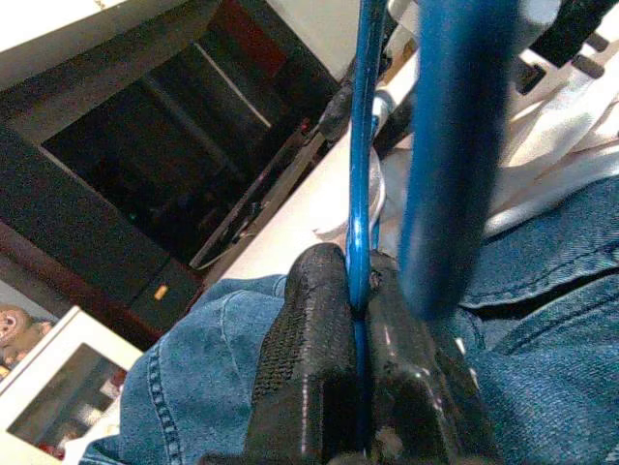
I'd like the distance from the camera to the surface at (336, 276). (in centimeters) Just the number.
7.8

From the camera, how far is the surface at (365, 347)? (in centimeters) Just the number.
7.1

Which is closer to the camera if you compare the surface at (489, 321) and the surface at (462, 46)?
surface at (462, 46)

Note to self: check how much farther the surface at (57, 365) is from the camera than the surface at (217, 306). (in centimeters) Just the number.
82.6

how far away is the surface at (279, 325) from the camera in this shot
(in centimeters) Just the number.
7.1

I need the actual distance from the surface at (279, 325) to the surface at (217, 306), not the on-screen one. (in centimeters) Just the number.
16.5

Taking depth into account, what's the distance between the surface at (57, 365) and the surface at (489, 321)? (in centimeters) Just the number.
121.0

